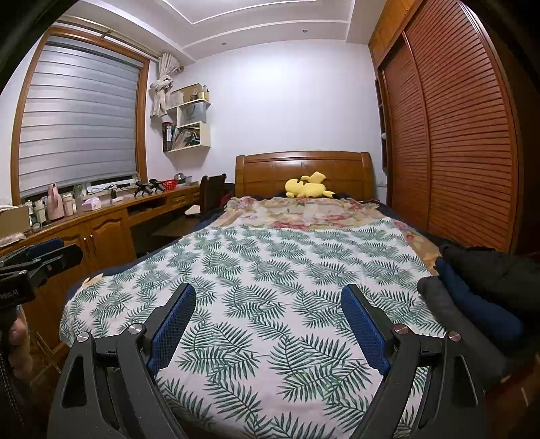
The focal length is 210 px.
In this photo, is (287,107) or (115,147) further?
(287,107)

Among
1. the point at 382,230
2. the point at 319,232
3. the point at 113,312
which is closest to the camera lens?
the point at 113,312

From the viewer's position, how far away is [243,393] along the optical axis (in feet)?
0.902

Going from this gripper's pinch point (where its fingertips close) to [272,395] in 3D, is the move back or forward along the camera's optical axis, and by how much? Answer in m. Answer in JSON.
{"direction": "forward", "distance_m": 0.140}

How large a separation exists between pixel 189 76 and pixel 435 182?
2797mm

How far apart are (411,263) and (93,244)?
1.639 meters

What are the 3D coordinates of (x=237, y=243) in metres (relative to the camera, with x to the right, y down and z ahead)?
(-0.156, 0.069, 1.021)

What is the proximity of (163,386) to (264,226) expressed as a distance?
3.583ft

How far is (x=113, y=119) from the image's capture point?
1.344 meters

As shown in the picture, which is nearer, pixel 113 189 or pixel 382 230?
pixel 382 230

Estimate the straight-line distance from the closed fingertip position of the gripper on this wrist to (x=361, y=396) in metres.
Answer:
0.304

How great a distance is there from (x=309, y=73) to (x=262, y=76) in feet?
1.715

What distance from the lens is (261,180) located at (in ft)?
6.855

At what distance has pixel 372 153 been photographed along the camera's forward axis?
1844 millimetres

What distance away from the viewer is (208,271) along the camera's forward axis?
0.743 m

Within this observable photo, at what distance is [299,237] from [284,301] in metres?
0.559

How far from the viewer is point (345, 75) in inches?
65.14

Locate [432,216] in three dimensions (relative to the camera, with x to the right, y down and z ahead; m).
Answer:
(0.881, -0.070, 0.868)

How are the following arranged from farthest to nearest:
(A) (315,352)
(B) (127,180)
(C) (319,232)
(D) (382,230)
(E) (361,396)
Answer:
(B) (127,180) > (C) (319,232) > (D) (382,230) > (A) (315,352) > (E) (361,396)

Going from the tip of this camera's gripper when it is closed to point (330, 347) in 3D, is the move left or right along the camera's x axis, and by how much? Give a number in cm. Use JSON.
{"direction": "right", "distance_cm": 12.6}

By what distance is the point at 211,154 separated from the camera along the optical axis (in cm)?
222.6

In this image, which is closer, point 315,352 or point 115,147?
point 315,352

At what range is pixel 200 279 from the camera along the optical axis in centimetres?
68.7

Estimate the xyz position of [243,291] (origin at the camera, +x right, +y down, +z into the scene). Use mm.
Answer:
(-79, 188, 614)

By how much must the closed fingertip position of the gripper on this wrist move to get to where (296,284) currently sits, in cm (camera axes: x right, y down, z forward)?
(8.6, 13.5, 50.7)

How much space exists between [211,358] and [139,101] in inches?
92.13

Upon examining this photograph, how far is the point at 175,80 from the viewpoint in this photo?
6.611 feet
